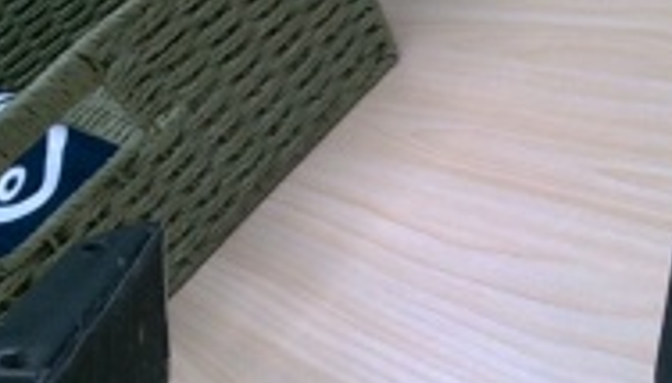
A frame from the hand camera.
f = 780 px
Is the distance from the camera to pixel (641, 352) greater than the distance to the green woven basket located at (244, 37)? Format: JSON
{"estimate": false}
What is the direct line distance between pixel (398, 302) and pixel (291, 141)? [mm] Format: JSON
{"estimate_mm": 118}
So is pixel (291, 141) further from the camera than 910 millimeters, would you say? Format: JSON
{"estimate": false}
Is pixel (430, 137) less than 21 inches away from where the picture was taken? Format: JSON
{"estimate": true}
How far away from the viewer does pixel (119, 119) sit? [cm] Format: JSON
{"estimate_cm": 50.5}
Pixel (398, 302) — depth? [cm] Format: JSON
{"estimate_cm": 31.9}
